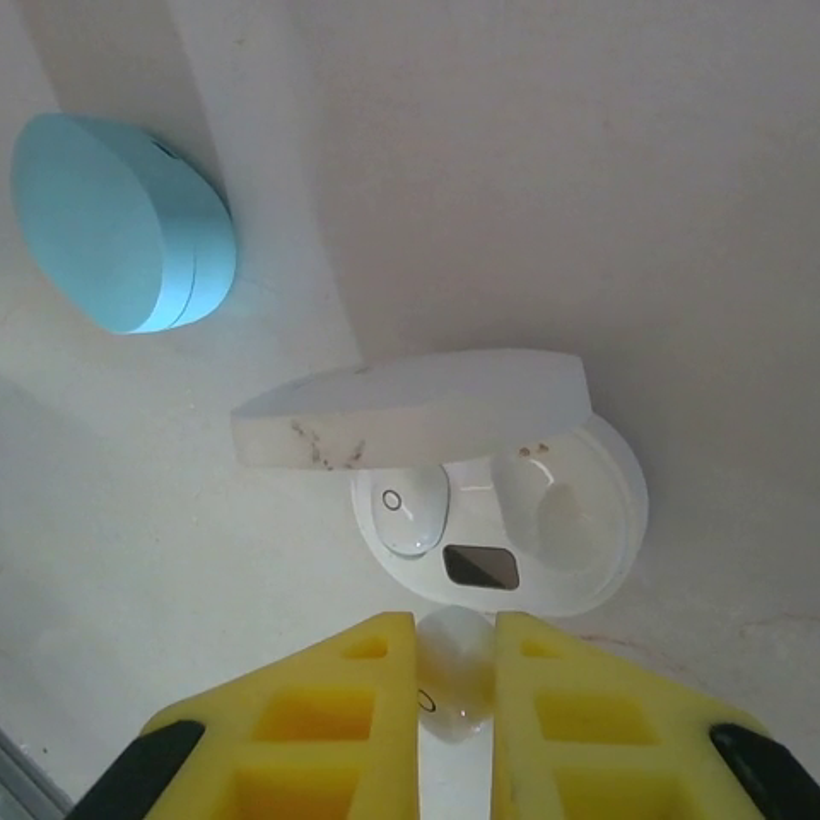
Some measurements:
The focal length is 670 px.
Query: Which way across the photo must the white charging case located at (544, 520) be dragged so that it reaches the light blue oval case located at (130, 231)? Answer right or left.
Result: left
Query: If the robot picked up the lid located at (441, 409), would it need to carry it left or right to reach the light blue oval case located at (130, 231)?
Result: left
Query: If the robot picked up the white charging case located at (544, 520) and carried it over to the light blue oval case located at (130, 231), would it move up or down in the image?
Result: up
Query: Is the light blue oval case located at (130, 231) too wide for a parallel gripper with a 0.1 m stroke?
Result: no
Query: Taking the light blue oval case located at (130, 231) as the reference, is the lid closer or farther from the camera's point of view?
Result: closer
